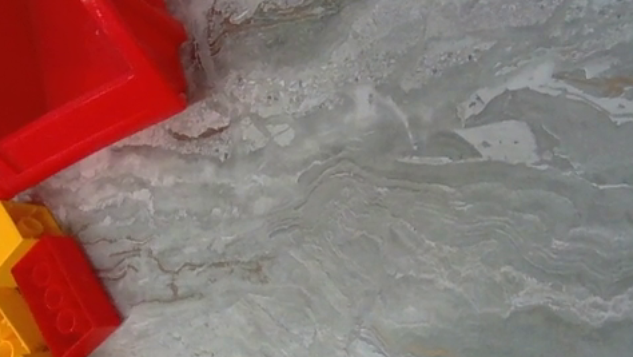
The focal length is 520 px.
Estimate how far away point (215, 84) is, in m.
0.29
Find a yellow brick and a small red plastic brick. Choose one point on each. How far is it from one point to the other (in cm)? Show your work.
Yellow brick: at (10, 227), depth ≈ 28.5 cm
Small red plastic brick: at (75, 312), depth ≈ 27.4 cm
Offset in the image plane ≈ 6.1 cm
Depth offset = 28.5 - 27.4 = 1.1 cm
Total distance = sqrt(offset in the image plane^2 + depth offset^2) = sqrt(6.1^2 + 1.1^2) = 6.2 cm
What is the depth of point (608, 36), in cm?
22.5
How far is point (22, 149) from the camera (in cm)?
27.3
